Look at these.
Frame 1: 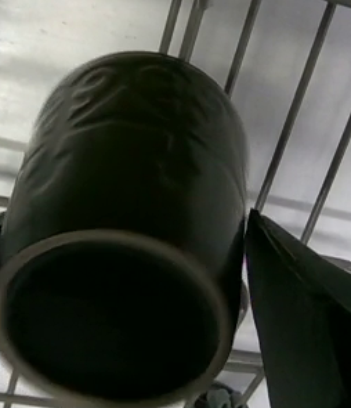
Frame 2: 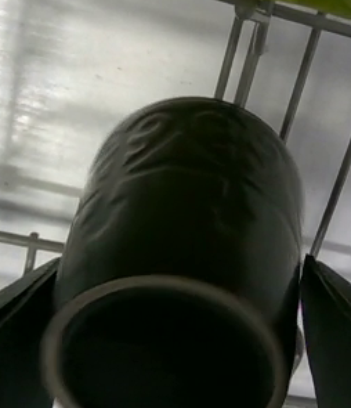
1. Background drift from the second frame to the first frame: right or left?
left
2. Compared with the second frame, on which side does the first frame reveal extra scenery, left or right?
right
